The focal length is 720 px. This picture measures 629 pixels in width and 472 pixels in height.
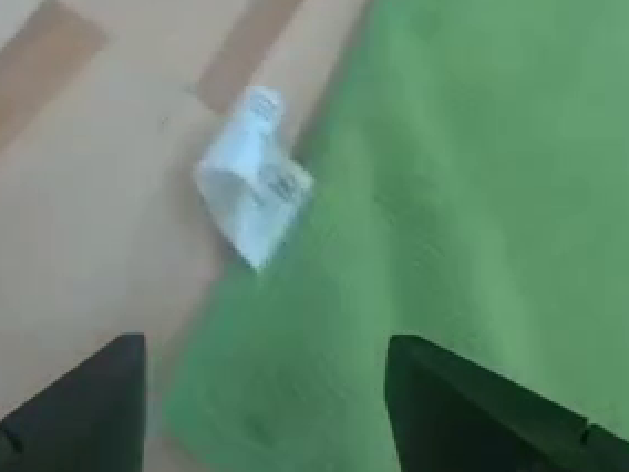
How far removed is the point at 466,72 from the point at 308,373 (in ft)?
0.251

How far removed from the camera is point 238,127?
0.147m

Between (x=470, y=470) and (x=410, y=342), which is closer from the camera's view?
(x=470, y=470)

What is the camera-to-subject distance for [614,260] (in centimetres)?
17.2

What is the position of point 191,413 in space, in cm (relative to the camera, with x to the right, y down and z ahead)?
(-2.3, 3.3, 13.4)

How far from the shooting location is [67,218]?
131mm

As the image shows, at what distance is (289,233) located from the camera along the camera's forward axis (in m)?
0.147

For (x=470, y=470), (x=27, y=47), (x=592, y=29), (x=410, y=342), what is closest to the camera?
(x=470, y=470)

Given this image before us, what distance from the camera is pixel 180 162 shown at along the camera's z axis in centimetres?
14.1

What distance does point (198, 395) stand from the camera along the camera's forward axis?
0.135m

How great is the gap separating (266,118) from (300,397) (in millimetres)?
57

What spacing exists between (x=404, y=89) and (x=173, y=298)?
0.068m

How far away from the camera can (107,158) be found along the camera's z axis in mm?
136

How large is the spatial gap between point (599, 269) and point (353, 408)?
6.6cm

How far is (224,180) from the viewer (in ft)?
0.471

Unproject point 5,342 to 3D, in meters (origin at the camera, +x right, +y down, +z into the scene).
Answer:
(-0.056, 0.019, 0.124)

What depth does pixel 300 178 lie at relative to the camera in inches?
5.88

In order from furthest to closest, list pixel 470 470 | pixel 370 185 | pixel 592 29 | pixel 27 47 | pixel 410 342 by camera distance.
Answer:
pixel 592 29
pixel 370 185
pixel 27 47
pixel 410 342
pixel 470 470

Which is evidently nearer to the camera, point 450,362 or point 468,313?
point 450,362

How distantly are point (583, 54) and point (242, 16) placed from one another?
0.082 m

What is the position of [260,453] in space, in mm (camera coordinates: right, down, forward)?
(-11, 41, 137)

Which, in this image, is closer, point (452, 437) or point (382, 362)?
point (452, 437)

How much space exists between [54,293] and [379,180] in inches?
2.79
